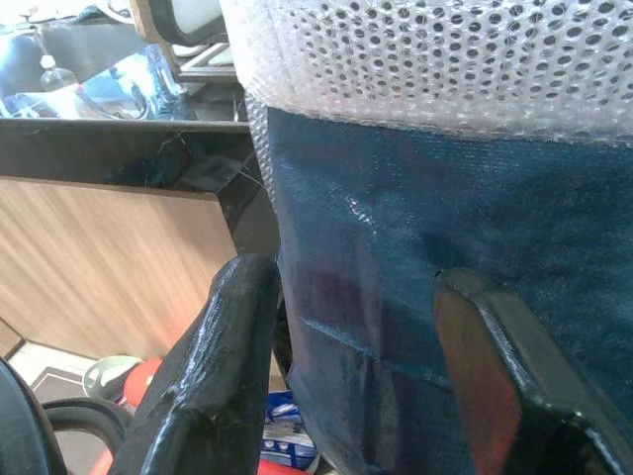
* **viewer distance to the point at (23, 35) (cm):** 88.9
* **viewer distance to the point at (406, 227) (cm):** 28.0
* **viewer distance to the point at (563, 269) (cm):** 24.4
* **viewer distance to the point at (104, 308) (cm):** 87.3
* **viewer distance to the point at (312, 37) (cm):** 21.1
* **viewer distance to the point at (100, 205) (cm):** 64.2
